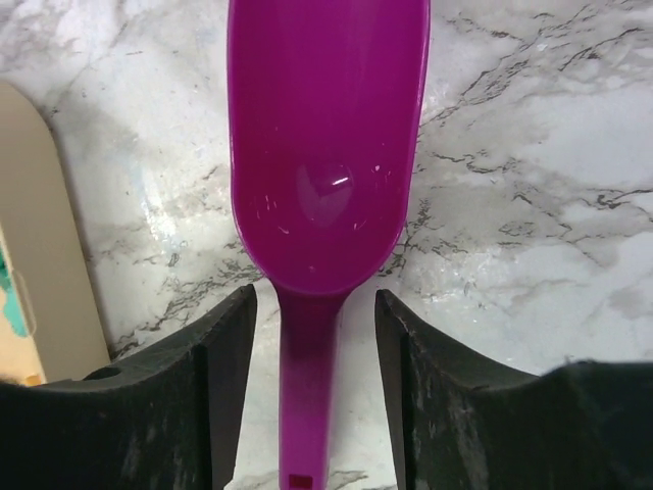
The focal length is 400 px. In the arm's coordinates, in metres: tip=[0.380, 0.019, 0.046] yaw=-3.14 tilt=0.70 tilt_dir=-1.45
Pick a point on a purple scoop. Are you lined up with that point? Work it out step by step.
Purple scoop: pixel (324, 74)
Where the gripper would land if it went straight down: (313, 300)
Offset right in the image ≈ 0.007 m
Offset up in the image ≈ 0.075 m
Image right, in the arm's axes = (cos(yaw), sin(yaw)) = (cos(-3.14), sin(-3.14)) = (-1.000, -0.002)
Image up, in the arm's axes = (-sin(yaw), cos(yaw)) = (0.002, -1.000)
Move = offset right · image right + offset up · image up = 0.007 · (-1.000, -0.002) + 0.075 · (0.002, -1.000) = (-0.007, -0.075) m
Goal = tip + move = (0.380, 0.019) + (-0.007, -0.075) = (0.373, -0.056) m
Length of the move = √((-0.007)² + (-0.075)²) = 0.075 m
Lined up (within 0.02 m)? 0.075 ≥ 0.02, so no
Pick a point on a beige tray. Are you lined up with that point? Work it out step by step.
Beige tray: pixel (64, 347)
Where the gripper would land if it went straight down: (313, 300)
Offset right in the image ≈ -0.103 m
Offset up in the image ≈ -0.021 m
Image right, in the arm's axes = (cos(yaw), sin(yaw)) = (cos(-3.14), sin(-3.14)) = (-1.000, -0.002)
Image up, in the arm's axes = (-sin(yaw), cos(yaw)) = (0.002, -1.000)
Move = offset right · image right + offset up · image up = -0.103 · (-1.000, -0.002) + (-0.021) · (0.002, -1.000) = (0.103, 0.021) m
Goal = tip + move = (0.380, 0.019) + (0.103, 0.021) = (0.483, 0.040) m
Length of the move = √(0.103² + 0.021²) = 0.105 m
Lined up (within 0.02 m)? 0.105 ≥ 0.02, so no
